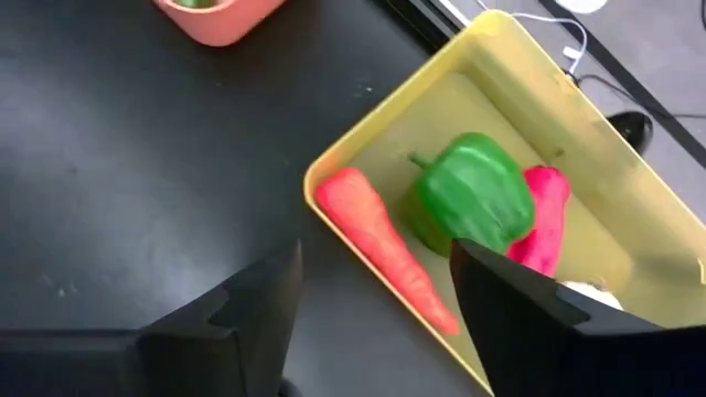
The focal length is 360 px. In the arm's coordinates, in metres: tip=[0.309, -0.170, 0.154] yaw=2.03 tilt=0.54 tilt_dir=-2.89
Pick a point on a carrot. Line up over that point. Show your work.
Carrot: at (381, 243)
Where the gripper would land: (338, 256)
Gap right in the picture ≈ 0.025 m
Gap up in the picture ≈ 0.009 m
Picture right, in the arm's axes = (cos(yaw), sin(yaw)) = (cos(2.03), sin(2.03)) = (-0.443, 0.896)
Picture up, in the arm's axes = (-sin(yaw), cos(yaw)) = (-0.896, -0.443)
Move = gap right · picture right + gap up · picture up = 0.025 · (-0.443, 0.896) + 0.009 · (-0.896, -0.443) = (-0.019, 0.018) m
Goal = tip + move = (0.309, -0.170) + (-0.019, 0.018) = (0.290, -0.152) m
Distance to move = √((-0.019)² + 0.018²) = 0.026 m
Lined up to begin with (within 0.02 m)? 0.026 ≥ 0.02, so no
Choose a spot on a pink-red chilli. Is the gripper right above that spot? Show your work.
Pink-red chilli: at (544, 226)
Where the gripper would land: (338, 256)
Gap right in the picture ≈ 0.145 m
Gap up in the picture ≈ 0.022 m
Picture right, in the arm's axes = (cos(yaw), sin(yaw)) = (cos(2.03), sin(2.03)) = (-0.443, 0.896)
Picture up, in the arm's axes = (-sin(yaw), cos(yaw)) = (-0.896, -0.443)
Move = gap right · picture right + gap up · picture up = 0.145 · (-0.443, 0.896) + 0.022 · (-0.896, -0.443) = (-0.084, 0.120) m
Goal = tip + move = (0.309, -0.170) + (-0.084, 0.120) = (0.225, -0.050) m
Distance to move = √((-0.084)² + 0.120²) = 0.146 m
Lined up (within 0.02 m)? 0.146 ≥ 0.02, so no
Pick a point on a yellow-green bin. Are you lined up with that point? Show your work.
Yellow-green bin: at (503, 34)
Where the gripper would land: (338, 256)
Gap right in the picture ≈ 0.107 m
Gap up in the picture ≈ 0.150 m
Picture right, in the arm's axes = (cos(yaw), sin(yaw)) = (cos(2.03), sin(2.03)) = (-0.443, 0.896)
Picture up, in the arm's axes = (-sin(yaw), cos(yaw)) = (-0.896, -0.443)
Move = gap right · picture right + gap up · picture up = 0.107 · (-0.443, 0.896) + 0.150 · (-0.896, -0.443) = (-0.182, 0.029) m
Goal = tip + move = (0.309, -0.170) + (-0.182, 0.029) = (0.127, -0.141) m
Distance to move = √((-0.182)² + 0.029²) = 0.184 m
Lined up (within 0.02 m)? 0.184 ≥ 0.02, so no
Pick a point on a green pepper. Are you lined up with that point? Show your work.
Green pepper: at (474, 199)
Where the gripper would land: (338, 256)
Gap right in the picture ≈ 0.075 m
Gap up in the picture ≈ 0.034 m
Picture right, in the arm's axes = (cos(yaw), sin(yaw)) = (cos(2.03), sin(2.03)) = (-0.443, 0.896)
Picture up, in the arm's axes = (-sin(yaw), cos(yaw)) = (-0.896, -0.443)
Move = gap right · picture right + gap up · picture up = 0.075 · (-0.443, 0.896) + 0.034 · (-0.896, -0.443) = (-0.064, 0.052) m
Goal = tip + move = (0.309, -0.170) + (-0.064, 0.052) = (0.245, -0.118) m
Distance to move = √((-0.064)² + 0.052²) = 0.082 m
Lined up (within 0.02 m)? 0.082 ≥ 0.02, so no
